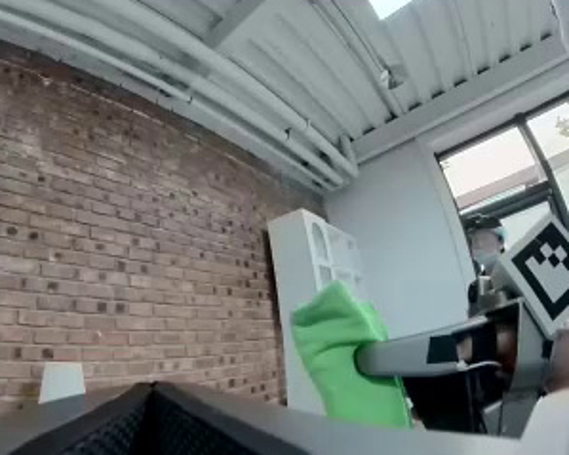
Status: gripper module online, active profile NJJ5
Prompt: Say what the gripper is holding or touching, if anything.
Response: The gripper at the edge of the view doesn't appear to be holding anything, though another gripper-like device is touching a green cloth.

Prompt: distance from camera to the cloth at (x=343, y=353)? Roughly is fine.
Response: 246 mm

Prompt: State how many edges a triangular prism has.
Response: Nine

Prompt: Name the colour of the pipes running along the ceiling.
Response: White

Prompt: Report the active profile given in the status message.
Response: NJJ5

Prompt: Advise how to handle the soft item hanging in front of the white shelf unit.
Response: Pinch a fold gently and lift

